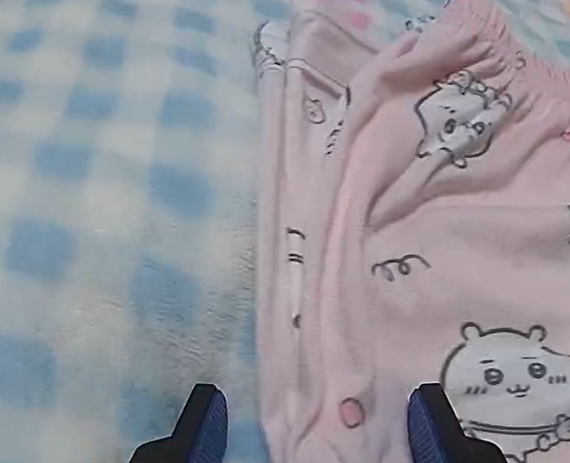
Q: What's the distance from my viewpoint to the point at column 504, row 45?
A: 16.2 cm
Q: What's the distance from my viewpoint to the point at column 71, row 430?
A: 9.2 cm
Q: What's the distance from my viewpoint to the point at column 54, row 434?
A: 9.0 cm
